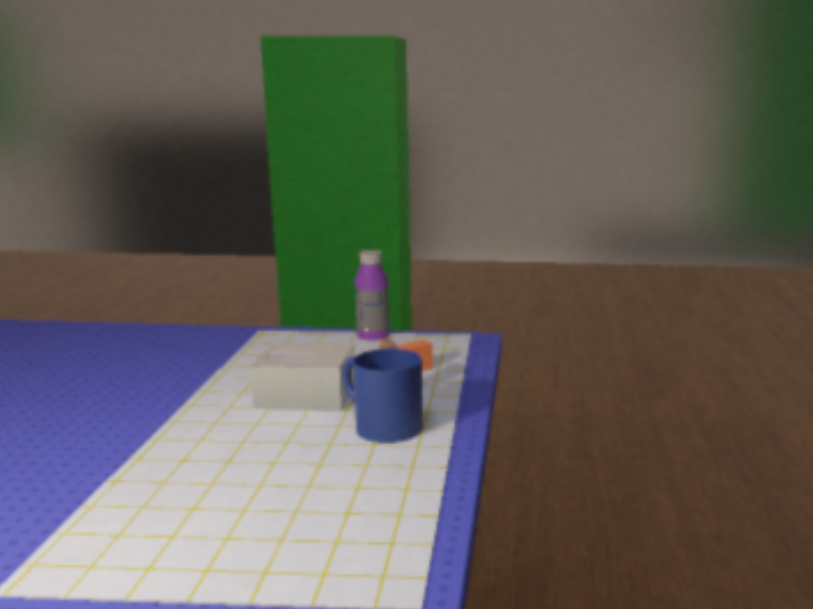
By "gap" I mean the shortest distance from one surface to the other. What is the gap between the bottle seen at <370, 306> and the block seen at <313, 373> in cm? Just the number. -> 17
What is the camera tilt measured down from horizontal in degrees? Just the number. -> 16
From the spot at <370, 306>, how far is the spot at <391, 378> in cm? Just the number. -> 34
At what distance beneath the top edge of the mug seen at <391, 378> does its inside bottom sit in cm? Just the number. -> 7
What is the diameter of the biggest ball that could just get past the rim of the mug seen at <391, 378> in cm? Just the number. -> 7
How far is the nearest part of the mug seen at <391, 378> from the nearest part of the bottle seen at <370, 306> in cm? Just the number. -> 25
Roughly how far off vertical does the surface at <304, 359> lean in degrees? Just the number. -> 87
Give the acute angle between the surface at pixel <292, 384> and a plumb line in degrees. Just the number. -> 0
